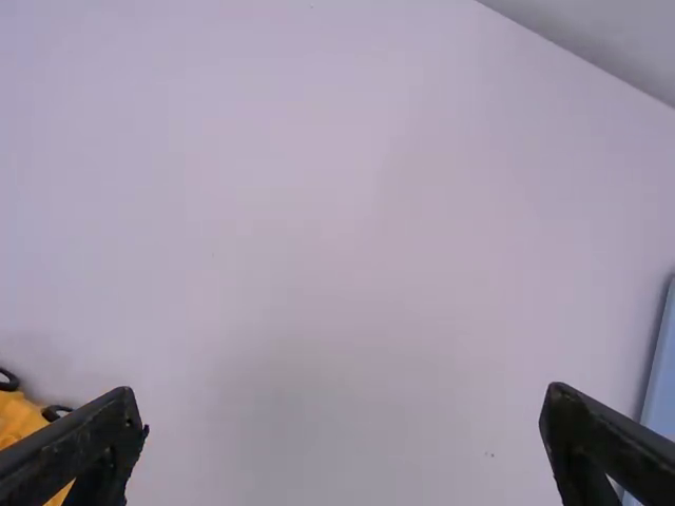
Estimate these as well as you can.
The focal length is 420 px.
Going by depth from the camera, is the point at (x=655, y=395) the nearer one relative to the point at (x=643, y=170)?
yes

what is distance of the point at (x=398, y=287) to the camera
0.288 m

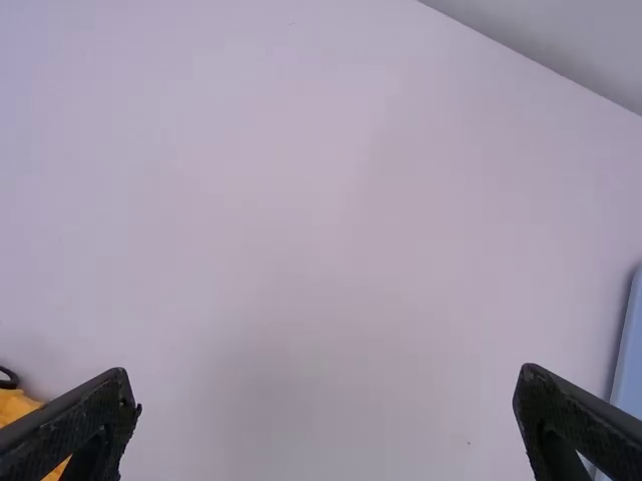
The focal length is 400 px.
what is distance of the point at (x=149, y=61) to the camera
0.305 m

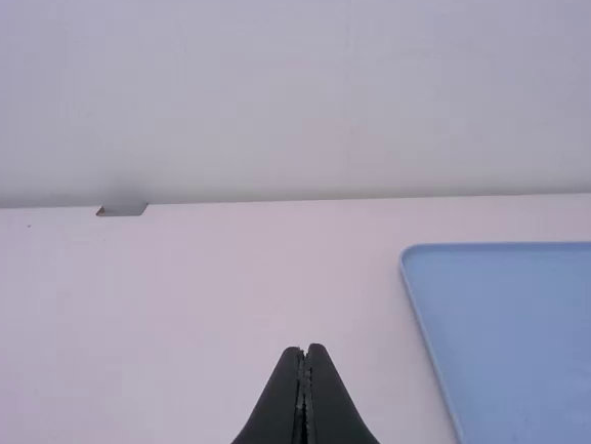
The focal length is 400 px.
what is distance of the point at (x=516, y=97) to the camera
0.530 m

